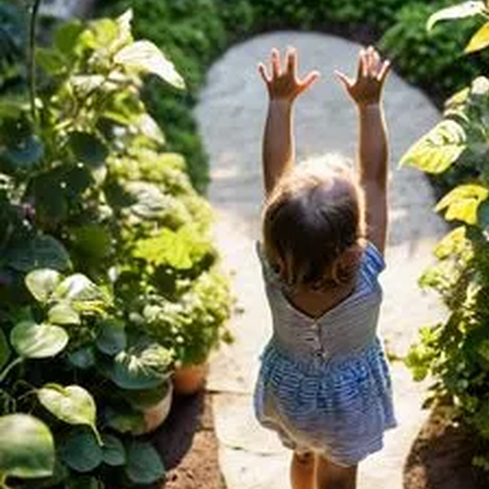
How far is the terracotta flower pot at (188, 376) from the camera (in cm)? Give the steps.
Opposite edges: (172, 379), (207, 379)
Real span ≈ 9.2 cm
Span in pixels = 207 - 172 = 35 px
Focal length ≈ 1140 px
Distance from the camera = focal length × real span / span in pixels = 1140 × 9.2 / 35 = 299.7 cm
